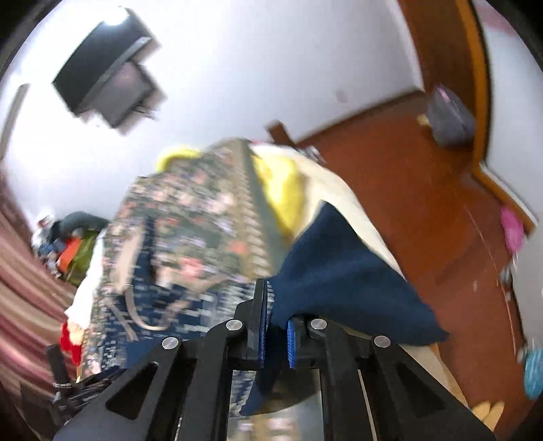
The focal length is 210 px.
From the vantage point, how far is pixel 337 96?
4.208 ft

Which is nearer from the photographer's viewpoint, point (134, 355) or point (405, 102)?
point (134, 355)

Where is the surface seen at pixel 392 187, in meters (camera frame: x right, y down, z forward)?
(0.603, -0.206, 0.915)

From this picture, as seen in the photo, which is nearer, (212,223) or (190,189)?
(212,223)

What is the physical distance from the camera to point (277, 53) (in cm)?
99.3

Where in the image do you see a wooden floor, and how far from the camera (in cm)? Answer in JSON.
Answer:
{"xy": [424, 210], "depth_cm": 75.6}

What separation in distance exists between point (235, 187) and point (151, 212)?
1.308 ft

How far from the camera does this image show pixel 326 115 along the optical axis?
54.25 inches

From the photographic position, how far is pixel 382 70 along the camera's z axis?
1.144 m

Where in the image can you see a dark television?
(97,59)

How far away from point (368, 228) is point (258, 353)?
32.5 cm

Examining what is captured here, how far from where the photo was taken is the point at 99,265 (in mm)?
641

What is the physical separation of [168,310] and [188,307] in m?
0.047

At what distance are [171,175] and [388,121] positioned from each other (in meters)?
1.485

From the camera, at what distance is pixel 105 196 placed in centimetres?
129.6

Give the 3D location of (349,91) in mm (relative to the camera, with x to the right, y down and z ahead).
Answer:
(577, -1050, 1261)

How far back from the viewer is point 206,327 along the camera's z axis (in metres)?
0.213

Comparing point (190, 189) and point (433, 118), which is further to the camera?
point (433, 118)

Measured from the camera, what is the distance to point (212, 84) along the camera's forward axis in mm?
1057
